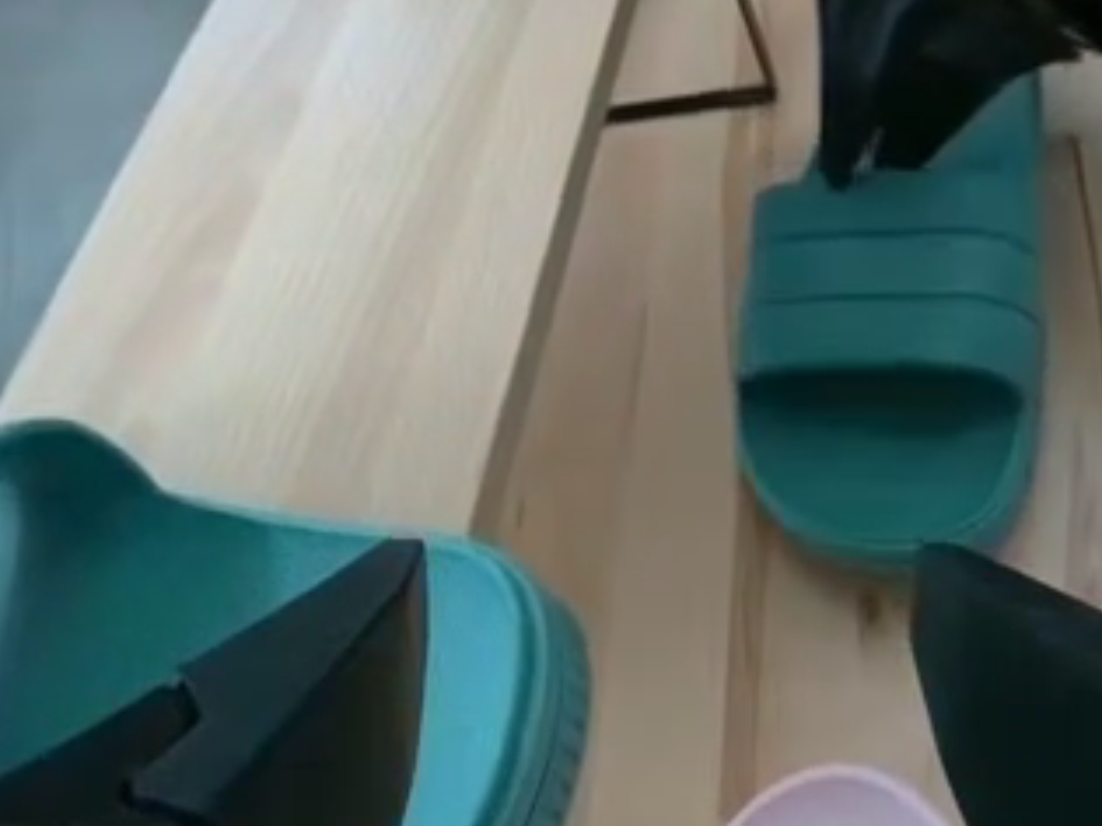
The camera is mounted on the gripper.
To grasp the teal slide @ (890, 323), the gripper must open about 99 millimetres.
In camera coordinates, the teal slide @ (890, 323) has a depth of 379 millimetres.
